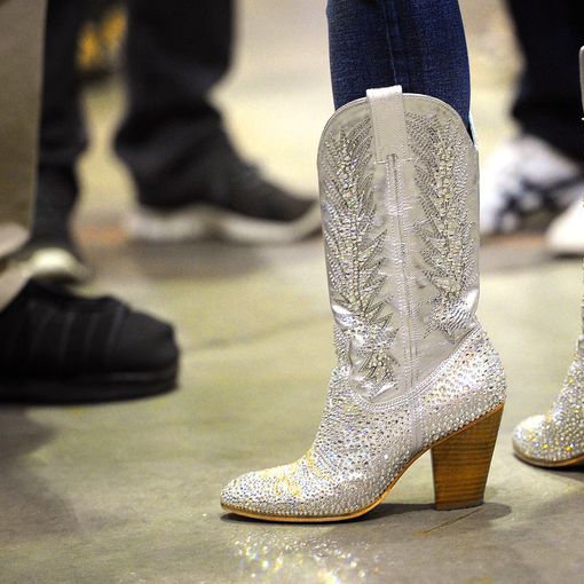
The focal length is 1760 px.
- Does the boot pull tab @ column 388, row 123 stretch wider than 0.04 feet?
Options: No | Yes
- Yes
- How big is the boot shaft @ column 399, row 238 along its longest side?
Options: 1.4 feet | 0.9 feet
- 0.9 feet
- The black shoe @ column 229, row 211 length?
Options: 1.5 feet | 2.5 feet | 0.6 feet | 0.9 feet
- 0.9 feet
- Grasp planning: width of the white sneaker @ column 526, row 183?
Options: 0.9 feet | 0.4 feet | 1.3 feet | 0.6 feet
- 0.4 feet
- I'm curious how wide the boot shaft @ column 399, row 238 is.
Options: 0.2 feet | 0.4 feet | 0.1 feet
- 0.4 feet
